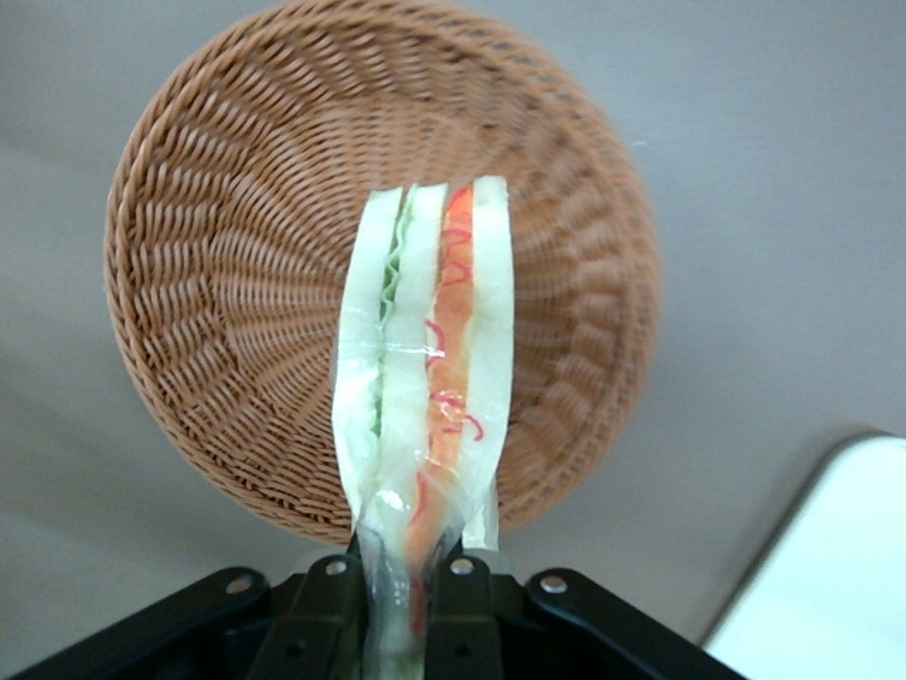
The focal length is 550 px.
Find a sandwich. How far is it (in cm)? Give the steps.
Location: (419, 390)
Endpoints: (333, 421), (506, 432)
Span in the image = √((506 - 333)² + (432 - 421)²) = 173 px
Real span ≈ 4.4 cm
Distance = focal length × real span / span in the image = 550 × 4.4 / 173 = 14.0 cm
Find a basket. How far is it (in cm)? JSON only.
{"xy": [255, 284], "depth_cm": 33.0}
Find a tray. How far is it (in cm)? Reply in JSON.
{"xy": [834, 581], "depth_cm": 35.6}
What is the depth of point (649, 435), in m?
0.344
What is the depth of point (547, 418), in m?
0.318
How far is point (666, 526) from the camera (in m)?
0.360
